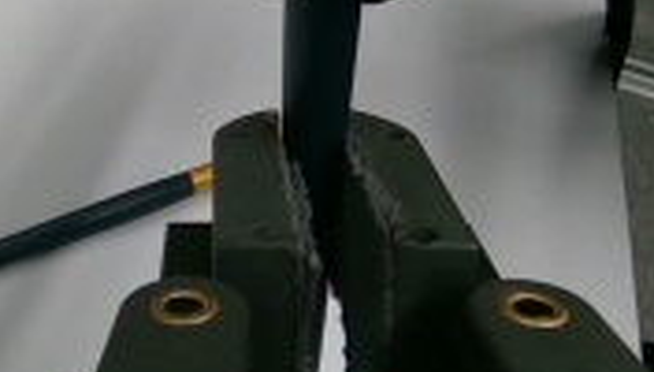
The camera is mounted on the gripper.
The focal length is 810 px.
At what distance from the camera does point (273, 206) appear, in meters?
I'd estimate 0.082 m.

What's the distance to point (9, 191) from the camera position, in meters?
The depth is 0.218 m.

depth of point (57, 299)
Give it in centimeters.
Roughly 20.3 cm from the viewpoint.

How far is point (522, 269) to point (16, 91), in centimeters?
About 16.2 cm.

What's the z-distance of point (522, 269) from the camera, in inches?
The depth is 9.8 in.

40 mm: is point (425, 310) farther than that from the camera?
Yes

